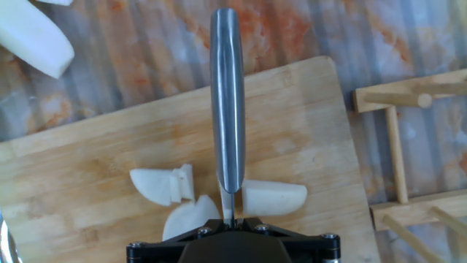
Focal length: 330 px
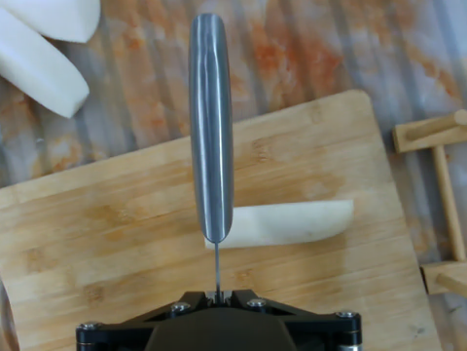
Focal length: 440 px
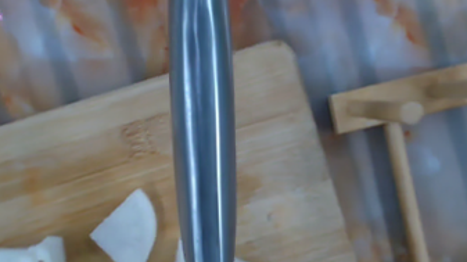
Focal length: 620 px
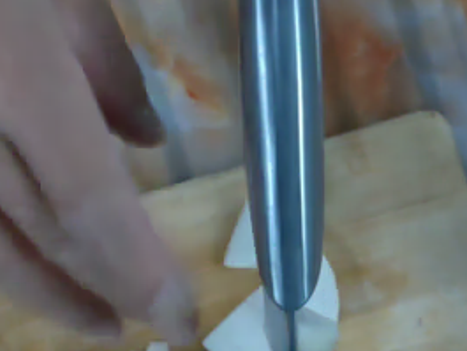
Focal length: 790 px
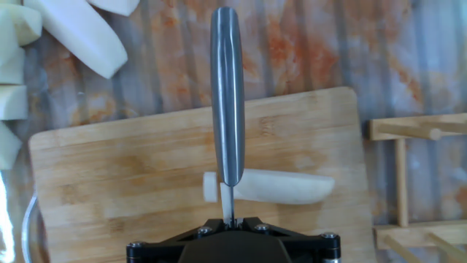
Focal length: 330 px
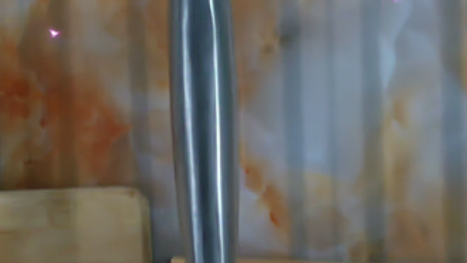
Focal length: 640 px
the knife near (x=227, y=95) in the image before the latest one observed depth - 15.8 centimeters
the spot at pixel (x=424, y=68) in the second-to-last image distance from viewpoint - 34.5 centimeters
